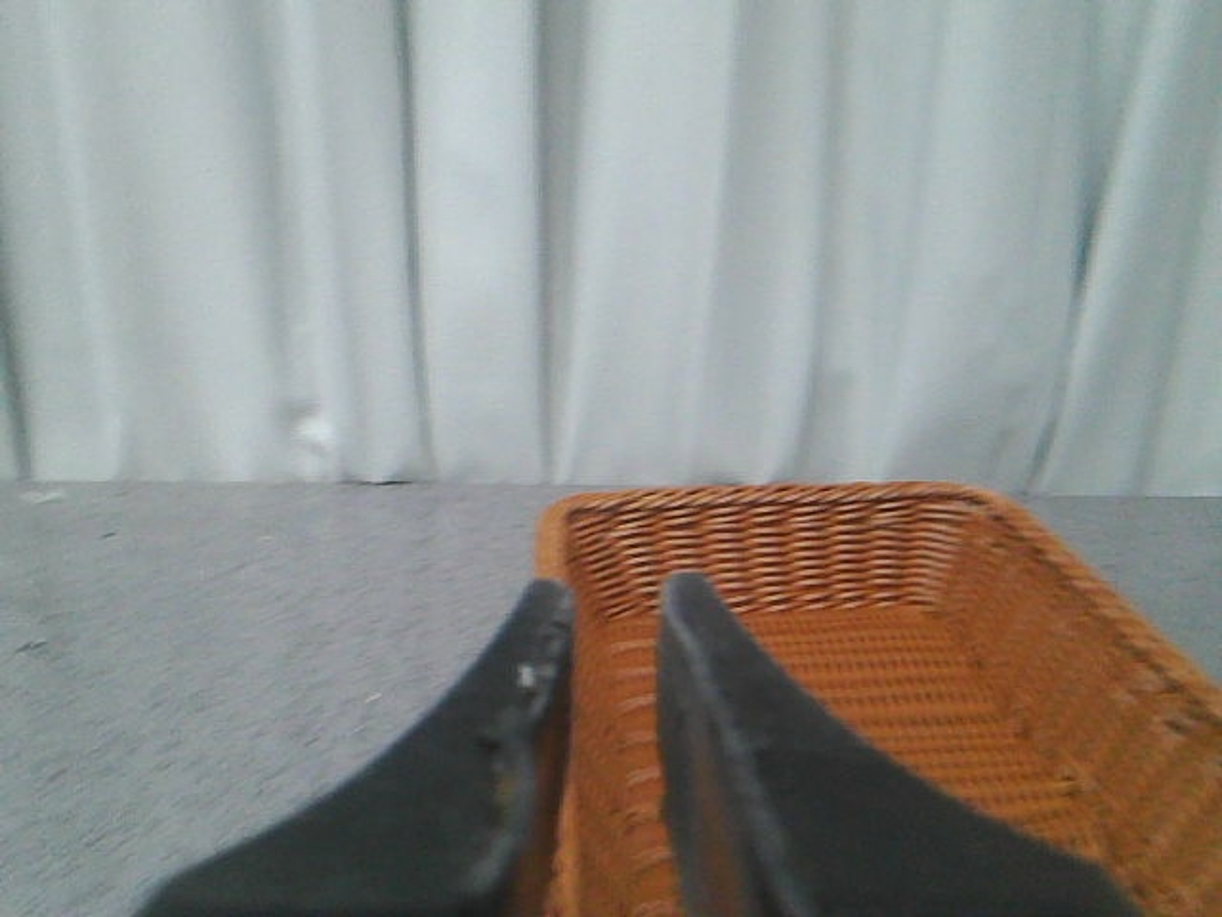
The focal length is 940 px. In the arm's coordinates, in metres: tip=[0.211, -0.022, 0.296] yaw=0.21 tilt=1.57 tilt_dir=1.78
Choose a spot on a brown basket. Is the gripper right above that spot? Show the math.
Brown basket: at (923, 606)
Going straight down, the gripper lands: below the image
Offset right in the image ~ 0.174 m
Offset up in the image ~ 0.322 m
Image right, in the arm's axes = (cos(yaw), sin(yaw)) = (cos(0.21), sin(0.21)) = (0.978, 0.208)
Image up, in the arm's axes = (-sin(yaw), cos(yaw)) = (-0.208, 0.978)
Move = offset right * image right + offset up * image up = 0.174 * (0.978, 0.208) + 0.322 * (-0.208, 0.978) = (0.103, 0.351) m
Goal = tip + move = (0.211, -0.022) + (0.103, 0.351) = (0.314, 0.329) m
Length of the move = sqrt(0.103**2 + 0.351**2) = 0.366 m
Lined up (within 0.02 m)? 0.366 >= 0.02, so no
